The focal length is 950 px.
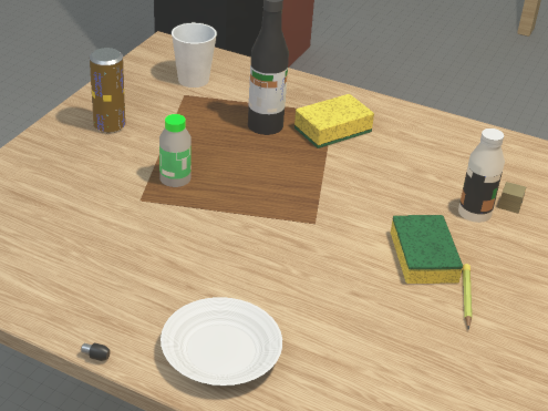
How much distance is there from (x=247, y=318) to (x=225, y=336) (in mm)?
37

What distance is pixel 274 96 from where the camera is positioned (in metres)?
1.530

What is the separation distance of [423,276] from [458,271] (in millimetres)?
47

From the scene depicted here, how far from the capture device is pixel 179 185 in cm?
144.2

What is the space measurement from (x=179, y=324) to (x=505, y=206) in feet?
1.789

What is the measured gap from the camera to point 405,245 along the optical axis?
1.315 m

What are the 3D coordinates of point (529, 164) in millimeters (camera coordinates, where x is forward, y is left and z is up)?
(1547, -406, 66)

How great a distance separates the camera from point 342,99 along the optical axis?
1.603 metres

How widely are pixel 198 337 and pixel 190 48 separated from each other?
0.616 m

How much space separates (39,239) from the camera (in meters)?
1.325

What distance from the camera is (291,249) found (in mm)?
1342

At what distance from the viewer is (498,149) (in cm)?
135.6

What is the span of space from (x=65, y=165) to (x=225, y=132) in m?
0.271

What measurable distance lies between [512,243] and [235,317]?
43.3 cm

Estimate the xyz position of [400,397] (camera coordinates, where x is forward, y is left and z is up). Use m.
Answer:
(1.139, -0.148, -0.225)

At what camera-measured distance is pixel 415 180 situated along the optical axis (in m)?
1.495

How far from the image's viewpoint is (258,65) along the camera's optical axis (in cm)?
150.0

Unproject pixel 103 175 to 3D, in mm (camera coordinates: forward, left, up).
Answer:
(1456, 263, 46)
